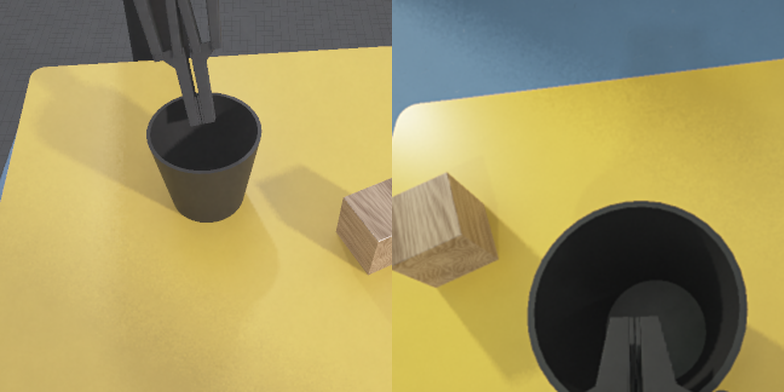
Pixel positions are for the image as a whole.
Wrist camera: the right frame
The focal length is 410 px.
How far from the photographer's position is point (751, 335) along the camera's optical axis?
211 millimetres

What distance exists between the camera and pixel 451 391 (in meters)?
0.24

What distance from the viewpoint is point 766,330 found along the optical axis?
210mm

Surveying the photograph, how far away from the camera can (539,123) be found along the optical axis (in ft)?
1.05

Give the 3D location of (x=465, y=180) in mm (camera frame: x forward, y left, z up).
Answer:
(313, 88, 11)

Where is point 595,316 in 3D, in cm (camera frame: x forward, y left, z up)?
(22.1, -0.5, -6.6)

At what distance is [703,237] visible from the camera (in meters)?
0.17

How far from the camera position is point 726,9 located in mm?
321

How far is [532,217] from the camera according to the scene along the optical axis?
283 millimetres

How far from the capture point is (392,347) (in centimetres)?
26.7

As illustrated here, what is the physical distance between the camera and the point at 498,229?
0.938 ft
